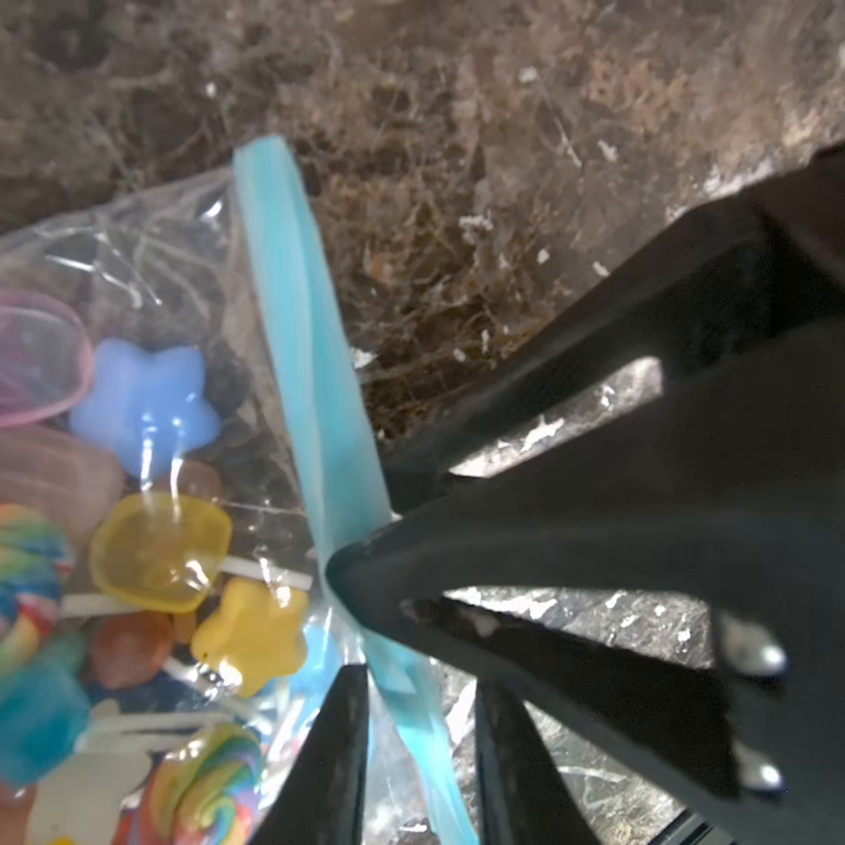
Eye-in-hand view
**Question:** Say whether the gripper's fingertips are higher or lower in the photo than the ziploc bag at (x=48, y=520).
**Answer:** lower

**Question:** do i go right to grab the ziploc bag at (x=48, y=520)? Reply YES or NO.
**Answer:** NO

